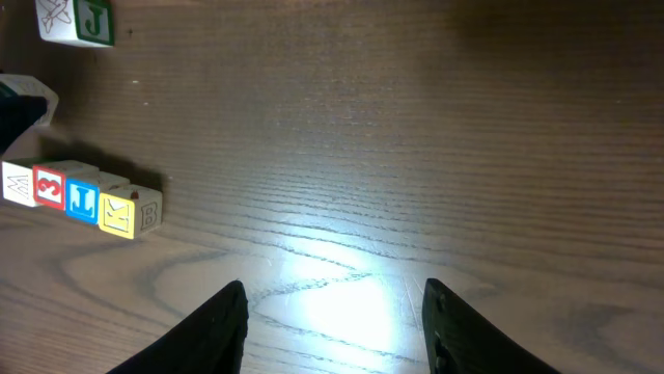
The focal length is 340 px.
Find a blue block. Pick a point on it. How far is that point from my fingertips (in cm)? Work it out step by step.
Where the fingertips would meet: at (328, 309), depth ≈ 9.5 cm
Blue block: at (81, 195), depth ≈ 24.6 cm
Ahead = object depth − fingertip depth = 24.6 − 9.5 = 15.1 cm
Right of the fingertips ≈ -18.2 cm
Down from the fingertips ≈ -2.7 cm
Distance = √(ahead² + right² + down²) = √(15.1² + (-18.2)² + (-2.7)²) = 23.8 cm
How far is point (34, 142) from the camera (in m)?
0.282
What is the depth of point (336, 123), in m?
0.225
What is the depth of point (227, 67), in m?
0.233
